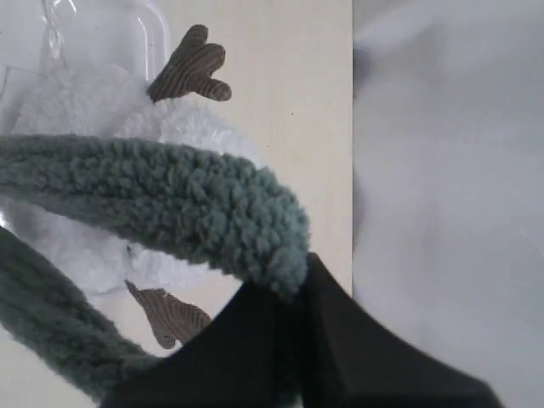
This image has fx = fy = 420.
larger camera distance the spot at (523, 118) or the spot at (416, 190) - the spot at (416, 190)
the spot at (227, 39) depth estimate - 429 millimeters
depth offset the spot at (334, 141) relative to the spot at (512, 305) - 100 millimeters
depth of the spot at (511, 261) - 449 millimeters
